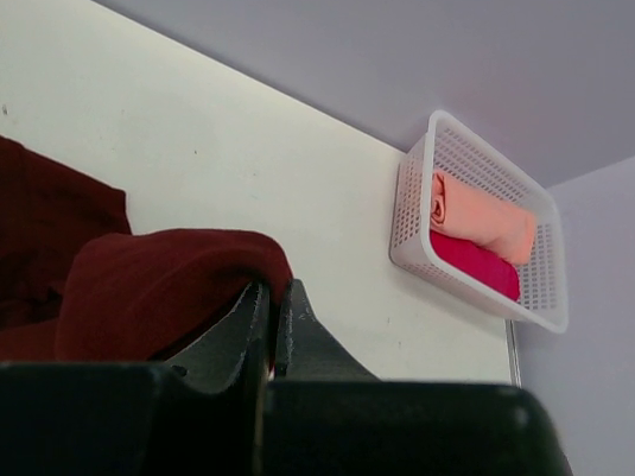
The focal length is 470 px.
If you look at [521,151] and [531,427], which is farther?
[521,151]

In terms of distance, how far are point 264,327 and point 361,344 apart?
544 millimetres

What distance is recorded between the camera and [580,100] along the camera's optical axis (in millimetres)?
687

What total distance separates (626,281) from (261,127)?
64.8 cm

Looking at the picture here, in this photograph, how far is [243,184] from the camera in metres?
0.585

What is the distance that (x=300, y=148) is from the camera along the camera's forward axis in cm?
66.2

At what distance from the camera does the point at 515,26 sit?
561mm

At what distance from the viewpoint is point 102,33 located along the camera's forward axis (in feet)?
1.714

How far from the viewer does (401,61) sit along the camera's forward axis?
0.620 m

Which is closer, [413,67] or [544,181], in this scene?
[413,67]

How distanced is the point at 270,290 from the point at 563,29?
0.595 meters

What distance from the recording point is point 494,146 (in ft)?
2.643

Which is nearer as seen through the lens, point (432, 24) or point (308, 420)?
point (308, 420)

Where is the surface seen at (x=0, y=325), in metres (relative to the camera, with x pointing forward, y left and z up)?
(0.377, 0.266, -0.074)

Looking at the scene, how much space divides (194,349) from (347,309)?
55.4 cm

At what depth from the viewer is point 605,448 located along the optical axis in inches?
29.50

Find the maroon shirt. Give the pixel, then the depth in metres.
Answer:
[159, 271], 0.145 metres

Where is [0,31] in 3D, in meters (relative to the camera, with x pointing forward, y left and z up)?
(0.454, 0.324, 0.211)
